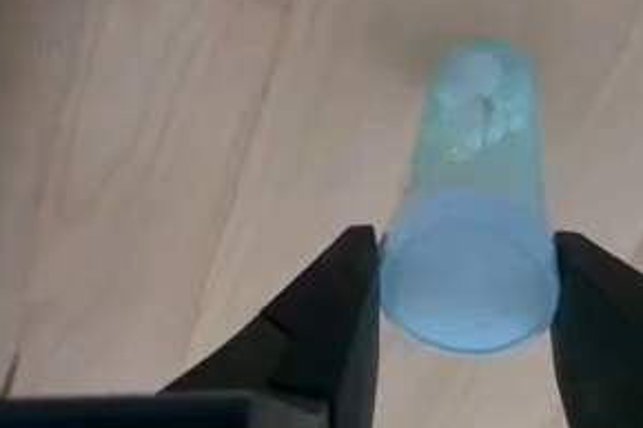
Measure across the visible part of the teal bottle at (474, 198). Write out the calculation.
Real size ≈ 2.1 cm
Edges: (400, 203), (543, 194)
Size in pixels = sqrt((543 - 400)^2 + (203 - 194)^2) = 143 px
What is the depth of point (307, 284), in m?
0.085
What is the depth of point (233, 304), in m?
0.176
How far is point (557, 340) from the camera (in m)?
0.096
